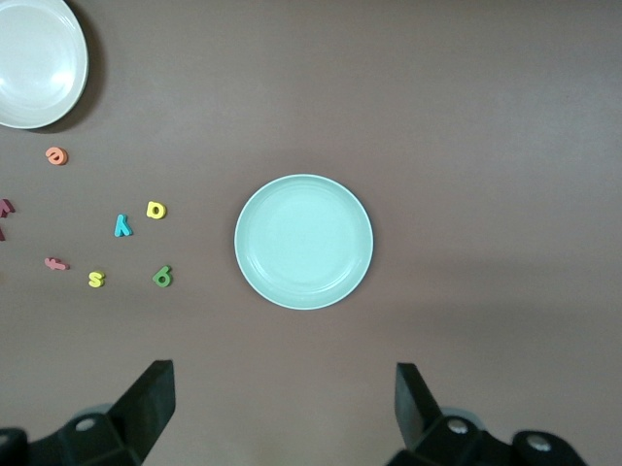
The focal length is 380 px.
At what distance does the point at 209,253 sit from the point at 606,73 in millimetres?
616

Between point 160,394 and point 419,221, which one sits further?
point 419,221

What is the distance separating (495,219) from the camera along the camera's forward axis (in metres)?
0.548

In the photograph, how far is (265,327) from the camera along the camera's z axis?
59.2 centimetres

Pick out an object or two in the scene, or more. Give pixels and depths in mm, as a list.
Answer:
- green plate (303, 242): 560 mm

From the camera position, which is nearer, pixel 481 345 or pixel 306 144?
pixel 306 144

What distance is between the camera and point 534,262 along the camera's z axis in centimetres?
55.6

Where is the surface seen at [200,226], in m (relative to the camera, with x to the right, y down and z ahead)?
(-0.171, -0.012, 0.569)

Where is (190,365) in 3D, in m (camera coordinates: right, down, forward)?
(-0.201, 0.213, 0.609)

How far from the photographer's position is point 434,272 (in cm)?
56.5

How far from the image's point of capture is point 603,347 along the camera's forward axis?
57.2 cm

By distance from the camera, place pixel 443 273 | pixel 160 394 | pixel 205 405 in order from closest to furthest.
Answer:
pixel 160 394
pixel 443 273
pixel 205 405

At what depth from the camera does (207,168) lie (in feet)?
1.818

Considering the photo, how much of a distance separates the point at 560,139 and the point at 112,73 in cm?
64.6

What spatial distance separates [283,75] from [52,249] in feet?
1.466

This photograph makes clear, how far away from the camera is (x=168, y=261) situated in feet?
1.906

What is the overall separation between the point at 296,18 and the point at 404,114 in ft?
0.651

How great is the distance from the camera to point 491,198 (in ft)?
1.781
